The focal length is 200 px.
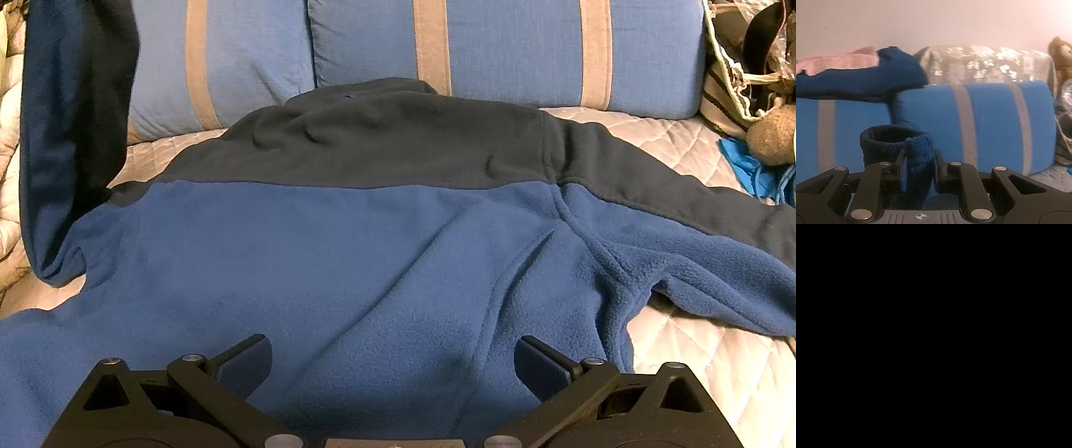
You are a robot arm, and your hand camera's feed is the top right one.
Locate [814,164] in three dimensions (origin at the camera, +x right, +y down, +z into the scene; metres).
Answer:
(-0.288, 0.131, 0.427)

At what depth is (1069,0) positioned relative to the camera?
3.361 feet

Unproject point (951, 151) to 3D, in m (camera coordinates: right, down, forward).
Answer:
(0.049, 0.109, 0.565)

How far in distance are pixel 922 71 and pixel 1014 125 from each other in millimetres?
341

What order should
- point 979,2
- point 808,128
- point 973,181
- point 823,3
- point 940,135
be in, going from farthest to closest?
point 979,2 > point 823,3 > point 940,135 > point 808,128 > point 973,181

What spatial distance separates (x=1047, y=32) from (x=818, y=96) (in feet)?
3.875

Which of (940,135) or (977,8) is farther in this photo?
(977,8)

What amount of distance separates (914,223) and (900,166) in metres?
0.047

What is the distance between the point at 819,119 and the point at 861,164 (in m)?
0.155

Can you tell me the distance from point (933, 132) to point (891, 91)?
6.39 inches

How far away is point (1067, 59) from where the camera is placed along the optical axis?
927 millimetres

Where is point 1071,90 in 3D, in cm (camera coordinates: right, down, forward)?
(61.0, -9.2, 76.0)

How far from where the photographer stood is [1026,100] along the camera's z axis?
0.673 metres

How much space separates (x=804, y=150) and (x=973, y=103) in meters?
0.486

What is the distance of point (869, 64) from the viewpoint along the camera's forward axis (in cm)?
60.1

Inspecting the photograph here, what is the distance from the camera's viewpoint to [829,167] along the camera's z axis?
443 mm

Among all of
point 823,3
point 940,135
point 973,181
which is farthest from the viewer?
point 823,3

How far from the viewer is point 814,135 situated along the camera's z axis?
441 mm

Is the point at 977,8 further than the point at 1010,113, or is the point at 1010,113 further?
the point at 977,8

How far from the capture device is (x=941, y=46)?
71.6 cm

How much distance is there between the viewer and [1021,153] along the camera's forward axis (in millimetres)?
638

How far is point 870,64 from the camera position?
59.9cm

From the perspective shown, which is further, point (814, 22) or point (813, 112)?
point (814, 22)
